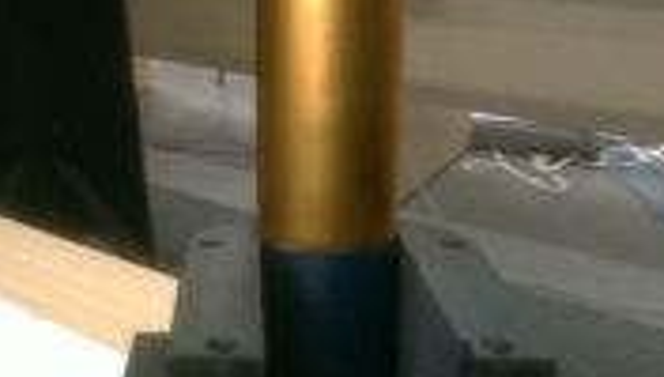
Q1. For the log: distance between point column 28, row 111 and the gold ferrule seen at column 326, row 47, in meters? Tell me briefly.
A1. Just about 1.35 metres.

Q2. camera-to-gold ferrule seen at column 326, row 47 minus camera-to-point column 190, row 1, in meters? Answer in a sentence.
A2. That's about -1.75 metres.

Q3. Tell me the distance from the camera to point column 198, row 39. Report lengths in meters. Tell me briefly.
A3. 1.87 metres.

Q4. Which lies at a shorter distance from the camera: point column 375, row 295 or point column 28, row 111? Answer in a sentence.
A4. I'd say point column 375, row 295.

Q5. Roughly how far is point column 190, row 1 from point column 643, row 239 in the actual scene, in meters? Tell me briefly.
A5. Estimated: 1.08 metres.

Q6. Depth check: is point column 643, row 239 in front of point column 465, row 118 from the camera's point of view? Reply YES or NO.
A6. YES

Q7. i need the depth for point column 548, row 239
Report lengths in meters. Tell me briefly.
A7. 1.74 metres or so.

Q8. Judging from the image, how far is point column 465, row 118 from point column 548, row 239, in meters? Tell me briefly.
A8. approx 0.48 metres

